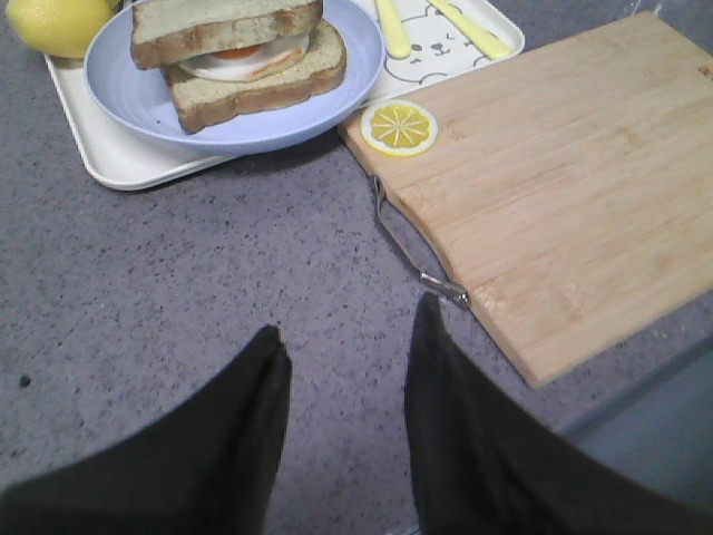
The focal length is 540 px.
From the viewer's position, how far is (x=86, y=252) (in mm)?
352

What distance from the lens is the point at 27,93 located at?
435 mm

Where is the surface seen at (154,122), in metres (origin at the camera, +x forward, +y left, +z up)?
(0.406, 0.150, 0.089)

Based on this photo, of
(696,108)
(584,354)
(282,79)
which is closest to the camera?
(584,354)

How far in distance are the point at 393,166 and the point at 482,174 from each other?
0.205 feet

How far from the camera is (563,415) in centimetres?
30.2

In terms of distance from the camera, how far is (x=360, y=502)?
27.4 cm

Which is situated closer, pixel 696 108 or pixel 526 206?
pixel 526 206

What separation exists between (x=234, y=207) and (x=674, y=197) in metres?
0.303

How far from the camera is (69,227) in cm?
36.3

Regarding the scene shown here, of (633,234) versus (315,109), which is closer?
(633,234)

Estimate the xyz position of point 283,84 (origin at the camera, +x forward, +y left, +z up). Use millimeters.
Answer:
(400, 54, 116)

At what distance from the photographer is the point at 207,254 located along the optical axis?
35.5 cm

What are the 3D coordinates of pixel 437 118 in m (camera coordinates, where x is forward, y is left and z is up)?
(0.414, -0.060, 0.094)

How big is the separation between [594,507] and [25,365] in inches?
12.88

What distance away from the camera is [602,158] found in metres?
0.397

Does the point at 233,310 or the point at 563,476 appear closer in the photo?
the point at 563,476

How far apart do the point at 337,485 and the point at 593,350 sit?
0.521ft

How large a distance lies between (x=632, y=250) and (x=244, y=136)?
0.896ft

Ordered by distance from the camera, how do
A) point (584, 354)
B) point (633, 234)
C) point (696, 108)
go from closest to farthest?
point (584, 354)
point (633, 234)
point (696, 108)

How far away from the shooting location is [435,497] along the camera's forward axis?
0.098 m

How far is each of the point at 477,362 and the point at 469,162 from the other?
146 millimetres

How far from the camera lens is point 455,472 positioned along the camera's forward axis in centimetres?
8.9
